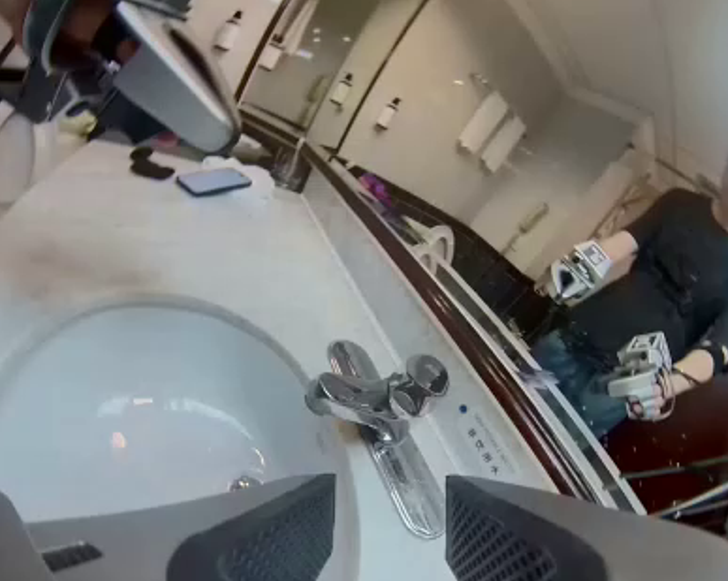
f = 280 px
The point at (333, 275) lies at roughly 0.565 m from the camera.
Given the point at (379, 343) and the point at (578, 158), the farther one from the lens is the point at (578, 158).
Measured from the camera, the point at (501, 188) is 1.831 m away.
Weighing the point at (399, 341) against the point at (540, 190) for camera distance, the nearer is the point at (399, 341).
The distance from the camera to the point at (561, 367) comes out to 0.782 m.
